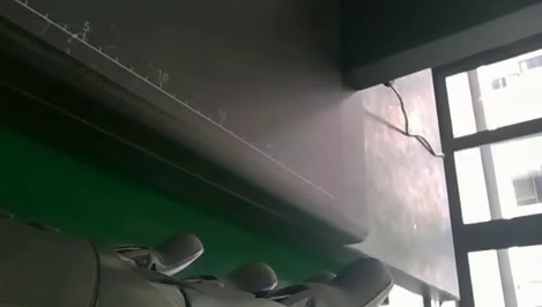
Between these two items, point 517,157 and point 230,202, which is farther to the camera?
point 517,157

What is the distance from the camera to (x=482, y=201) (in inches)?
80.92

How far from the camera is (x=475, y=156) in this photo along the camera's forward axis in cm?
214.7

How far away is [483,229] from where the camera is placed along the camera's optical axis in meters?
1.98

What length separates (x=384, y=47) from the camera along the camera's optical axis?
39.0 cm

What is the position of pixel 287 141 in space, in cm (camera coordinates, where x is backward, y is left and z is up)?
(-32.1, -1.0, 0.8)

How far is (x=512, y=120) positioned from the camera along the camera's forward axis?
211.4cm

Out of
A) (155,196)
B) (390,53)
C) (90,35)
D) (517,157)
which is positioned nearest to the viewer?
(90,35)

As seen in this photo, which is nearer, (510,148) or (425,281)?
(425,281)

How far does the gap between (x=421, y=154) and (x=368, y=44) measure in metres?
0.24

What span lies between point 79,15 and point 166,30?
0.170 feet

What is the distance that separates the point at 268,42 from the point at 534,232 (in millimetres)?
1881

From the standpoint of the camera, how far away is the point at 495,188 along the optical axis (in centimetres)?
206.0

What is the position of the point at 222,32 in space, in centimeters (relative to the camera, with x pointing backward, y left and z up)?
(-29.1, 2.9, 7.1)

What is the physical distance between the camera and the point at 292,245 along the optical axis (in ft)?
1.29

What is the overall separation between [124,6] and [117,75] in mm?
37

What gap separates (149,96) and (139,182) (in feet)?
0.25

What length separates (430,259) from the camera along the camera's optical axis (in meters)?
0.57

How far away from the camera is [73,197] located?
25.7 centimetres

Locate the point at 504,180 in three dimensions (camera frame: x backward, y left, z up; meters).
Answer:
(-2.048, -0.951, -0.110)

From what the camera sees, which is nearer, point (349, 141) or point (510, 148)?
point (349, 141)

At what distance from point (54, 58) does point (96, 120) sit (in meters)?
0.04

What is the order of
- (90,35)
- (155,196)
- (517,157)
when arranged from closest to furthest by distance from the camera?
(90,35), (155,196), (517,157)
